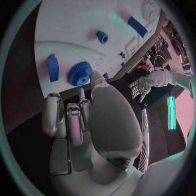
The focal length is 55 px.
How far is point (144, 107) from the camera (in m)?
2.154
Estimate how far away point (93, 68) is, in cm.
15.7
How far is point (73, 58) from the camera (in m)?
0.089
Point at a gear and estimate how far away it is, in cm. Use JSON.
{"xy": [79, 73], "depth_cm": 11.5}
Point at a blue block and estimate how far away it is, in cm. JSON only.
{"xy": [52, 67], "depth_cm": 5.0}
